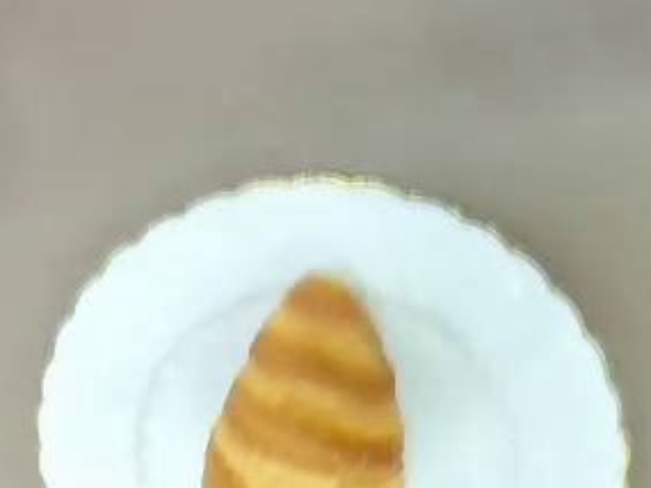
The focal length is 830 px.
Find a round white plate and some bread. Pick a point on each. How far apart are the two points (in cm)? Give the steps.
Round white plate: pixel (505, 393), depth ≈ 28.2 cm
Bread: pixel (302, 466), depth ≈ 26.2 cm
Difference in the image plane ≈ 7.5 cm
Depth difference = 28.2 − 26.2 = 2.0 cm
Distance = √(difference in the image plane² + depth difference²) = √(7.5² + 2.0²) = 7.8 cm
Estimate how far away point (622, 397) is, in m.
0.286
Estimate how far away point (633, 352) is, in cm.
28.1
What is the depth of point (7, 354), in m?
0.319
